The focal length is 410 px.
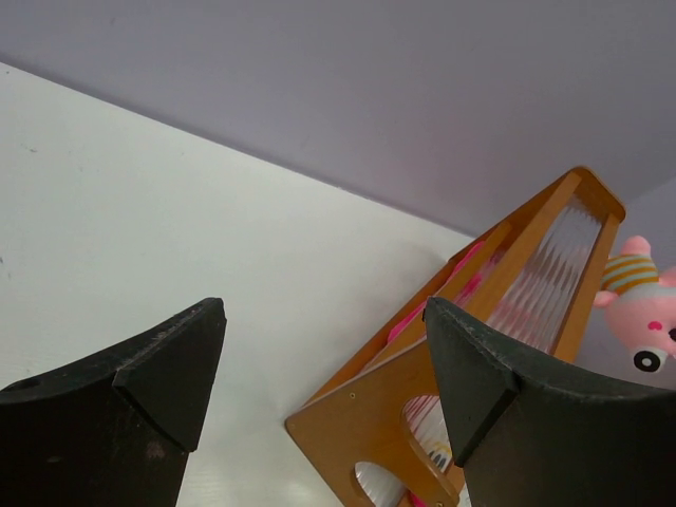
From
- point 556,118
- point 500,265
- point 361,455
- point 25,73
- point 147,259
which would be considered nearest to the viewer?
point 500,265

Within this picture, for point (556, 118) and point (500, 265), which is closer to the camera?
point (500, 265)

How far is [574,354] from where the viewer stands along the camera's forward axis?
1.197 feet

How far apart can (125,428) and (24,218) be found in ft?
1.644

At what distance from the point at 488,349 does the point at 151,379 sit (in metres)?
0.076

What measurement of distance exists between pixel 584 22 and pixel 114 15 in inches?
24.31

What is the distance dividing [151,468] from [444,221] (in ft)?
2.796

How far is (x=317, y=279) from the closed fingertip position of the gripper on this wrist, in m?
0.491

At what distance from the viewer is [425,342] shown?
308mm

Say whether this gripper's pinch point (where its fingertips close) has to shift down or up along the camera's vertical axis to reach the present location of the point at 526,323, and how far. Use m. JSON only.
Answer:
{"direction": "down", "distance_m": 0.041}

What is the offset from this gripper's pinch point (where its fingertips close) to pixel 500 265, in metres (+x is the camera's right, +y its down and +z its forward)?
(0.153, -0.011, 0.232)

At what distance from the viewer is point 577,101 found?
0.661 metres

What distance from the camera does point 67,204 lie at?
495mm

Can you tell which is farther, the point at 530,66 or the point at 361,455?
the point at 530,66

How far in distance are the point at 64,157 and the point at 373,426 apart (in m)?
0.498

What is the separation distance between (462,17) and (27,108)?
22.86 inches

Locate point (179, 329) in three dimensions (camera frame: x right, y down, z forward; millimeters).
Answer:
(-43, 18, 109)

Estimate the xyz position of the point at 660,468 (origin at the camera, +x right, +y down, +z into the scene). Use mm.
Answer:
(36, 23, 46)

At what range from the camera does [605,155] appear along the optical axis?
760mm

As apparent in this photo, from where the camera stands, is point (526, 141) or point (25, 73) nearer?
point (25, 73)

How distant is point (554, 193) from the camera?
0.542 metres

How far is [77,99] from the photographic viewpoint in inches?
22.73

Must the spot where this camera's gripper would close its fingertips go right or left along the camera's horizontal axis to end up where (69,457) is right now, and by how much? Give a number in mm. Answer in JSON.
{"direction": "left", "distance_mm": 37}

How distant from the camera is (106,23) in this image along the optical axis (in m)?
0.520

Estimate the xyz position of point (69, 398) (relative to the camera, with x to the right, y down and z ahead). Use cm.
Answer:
(-4.3, 2.2, 6.5)

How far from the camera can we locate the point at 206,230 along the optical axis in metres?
0.579

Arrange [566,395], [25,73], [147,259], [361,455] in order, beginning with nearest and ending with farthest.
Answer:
[566,395], [361,455], [147,259], [25,73]
